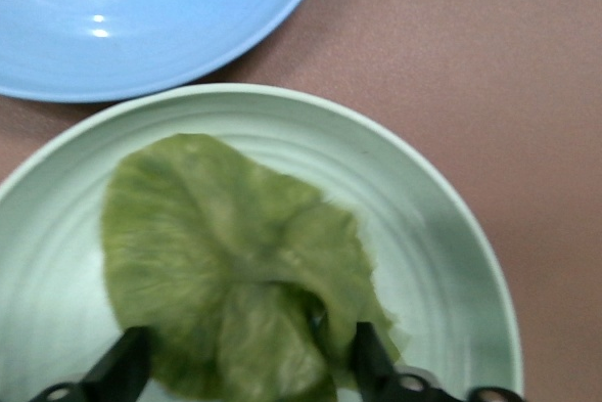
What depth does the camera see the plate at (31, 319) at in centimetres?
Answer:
14.5
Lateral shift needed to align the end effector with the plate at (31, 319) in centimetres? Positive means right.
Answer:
-8.0
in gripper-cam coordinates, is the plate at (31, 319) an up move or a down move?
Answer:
up
